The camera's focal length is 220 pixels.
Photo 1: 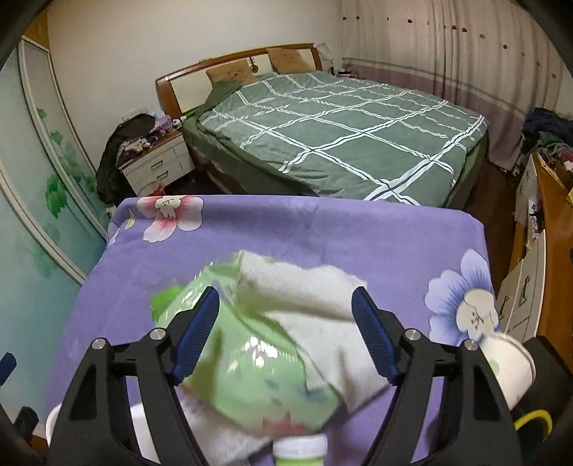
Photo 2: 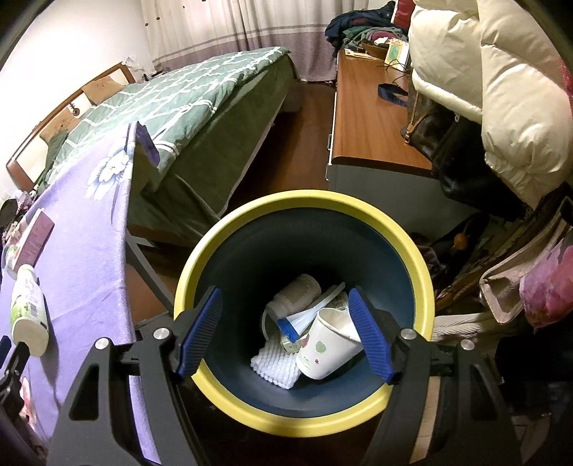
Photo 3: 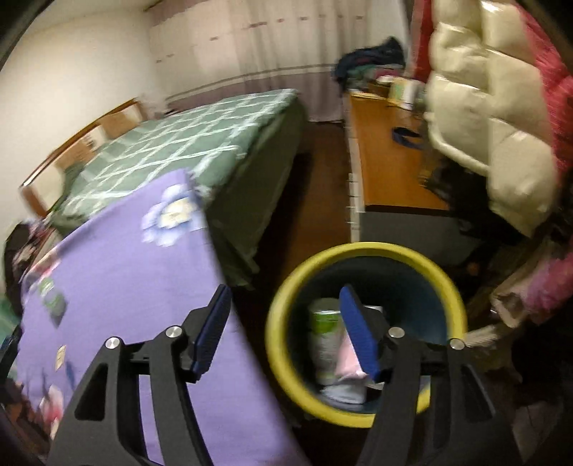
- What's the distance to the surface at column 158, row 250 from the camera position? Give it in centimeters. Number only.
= 27.7
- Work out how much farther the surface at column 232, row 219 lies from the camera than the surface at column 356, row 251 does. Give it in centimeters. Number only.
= 50.9
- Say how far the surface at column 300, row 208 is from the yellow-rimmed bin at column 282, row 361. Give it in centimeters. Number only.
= 133.2
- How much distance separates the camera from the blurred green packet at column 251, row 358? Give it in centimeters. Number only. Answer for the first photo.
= 12.5
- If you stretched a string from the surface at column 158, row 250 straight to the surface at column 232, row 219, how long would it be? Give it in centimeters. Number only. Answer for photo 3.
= 52.6
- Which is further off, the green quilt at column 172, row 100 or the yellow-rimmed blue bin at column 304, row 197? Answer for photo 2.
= green quilt
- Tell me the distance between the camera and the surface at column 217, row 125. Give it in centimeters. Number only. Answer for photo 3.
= 122.4
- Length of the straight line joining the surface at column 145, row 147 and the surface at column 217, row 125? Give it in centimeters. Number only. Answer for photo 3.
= 72.6
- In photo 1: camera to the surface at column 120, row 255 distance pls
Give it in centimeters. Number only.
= 30.3
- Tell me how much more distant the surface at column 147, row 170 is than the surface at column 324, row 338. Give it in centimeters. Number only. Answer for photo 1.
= 133.3
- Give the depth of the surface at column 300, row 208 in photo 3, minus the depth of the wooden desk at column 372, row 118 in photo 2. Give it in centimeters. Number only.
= 94.5
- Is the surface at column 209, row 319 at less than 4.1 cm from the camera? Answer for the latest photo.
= No
